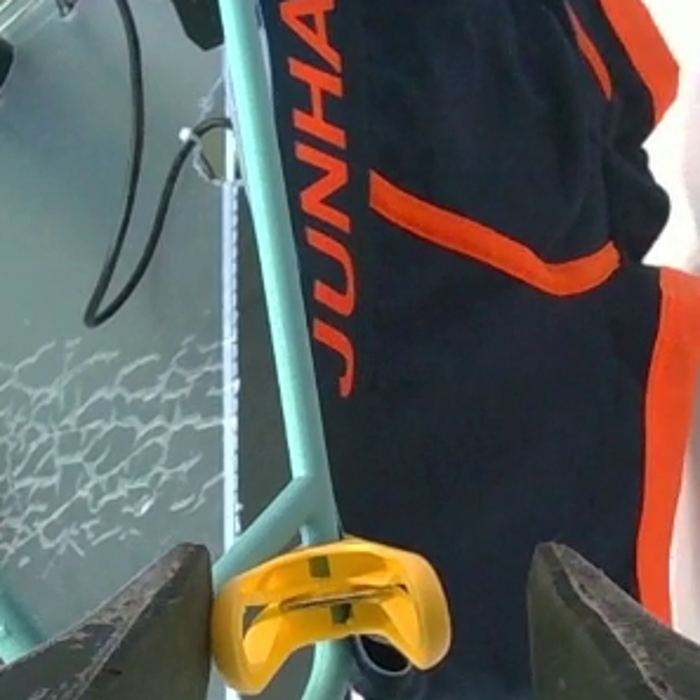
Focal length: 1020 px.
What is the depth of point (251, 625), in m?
0.137
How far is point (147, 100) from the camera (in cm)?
68.3
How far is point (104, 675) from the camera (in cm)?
9.5
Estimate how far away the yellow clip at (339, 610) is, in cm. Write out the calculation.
Physical span ~ 3.0 cm
Endpoints: (214, 629), (445, 594)
Apparent span = sqrt((445 - 214)**2 + (629 - 594)**2) = 234 px
Distance = focal length * physical span / apparent span = 1020 * 3.0 / 234 = 13.1 cm
